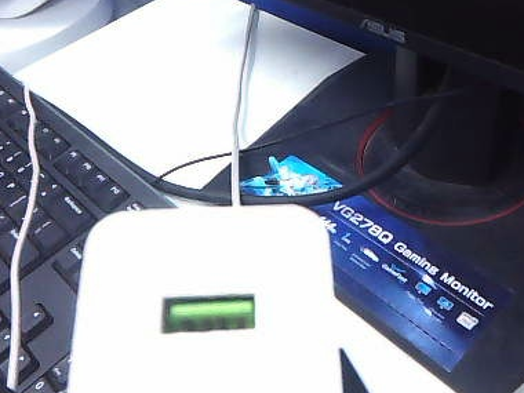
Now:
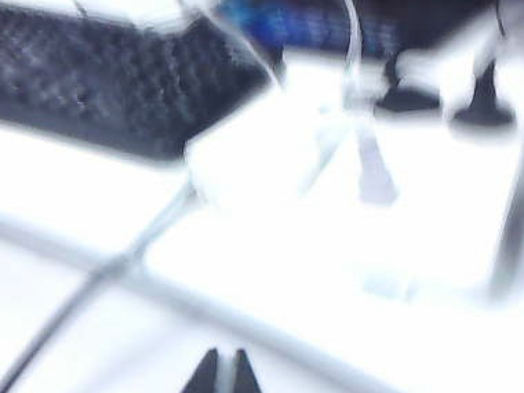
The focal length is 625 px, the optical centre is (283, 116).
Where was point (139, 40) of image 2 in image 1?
hidden
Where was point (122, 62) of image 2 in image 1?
hidden
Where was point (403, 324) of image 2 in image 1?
out of view
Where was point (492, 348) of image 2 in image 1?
out of view
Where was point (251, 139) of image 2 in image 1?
out of view
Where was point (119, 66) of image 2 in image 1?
hidden
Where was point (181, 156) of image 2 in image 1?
out of view
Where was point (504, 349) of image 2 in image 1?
out of view
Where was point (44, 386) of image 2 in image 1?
out of view
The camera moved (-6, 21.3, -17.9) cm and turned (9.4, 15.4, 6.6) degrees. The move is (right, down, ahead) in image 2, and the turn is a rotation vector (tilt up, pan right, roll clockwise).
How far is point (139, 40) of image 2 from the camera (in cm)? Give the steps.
Same point in image 1: hidden, so can't triangulate
Estimated depth ≈ 52.6 cm
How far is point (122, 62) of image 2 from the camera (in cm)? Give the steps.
Same point in image 1: hidden, so can't triangulate
Estimated depth ≈ 49.5 cm
